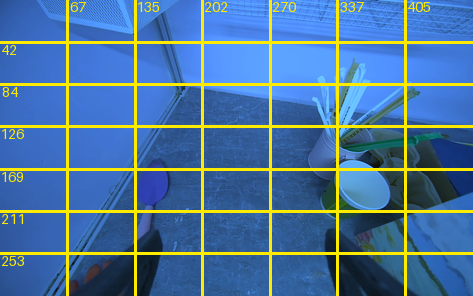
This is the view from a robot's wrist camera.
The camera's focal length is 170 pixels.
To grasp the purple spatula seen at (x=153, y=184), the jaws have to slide left.
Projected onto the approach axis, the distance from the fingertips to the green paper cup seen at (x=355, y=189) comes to twenty-one centimetres.
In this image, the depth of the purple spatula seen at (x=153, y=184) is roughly forty centimetres.
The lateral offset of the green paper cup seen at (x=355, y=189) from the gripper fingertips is twenty-five centimetres right.
